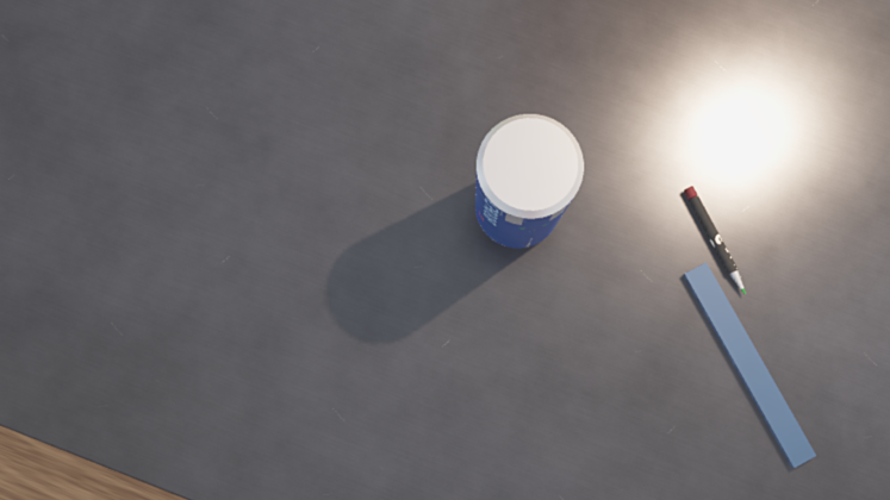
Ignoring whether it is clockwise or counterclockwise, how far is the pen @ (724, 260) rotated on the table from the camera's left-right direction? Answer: Approximately 64 degrees.
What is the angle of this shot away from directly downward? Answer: Approximately 9 degrees.
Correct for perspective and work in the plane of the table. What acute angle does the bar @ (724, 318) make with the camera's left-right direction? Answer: Approximately 63 degrees.
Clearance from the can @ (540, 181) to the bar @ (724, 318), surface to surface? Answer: Approximately 10.5 centimetres.
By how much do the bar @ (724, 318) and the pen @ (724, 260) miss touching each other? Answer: Approximately 1.1 centimetres.
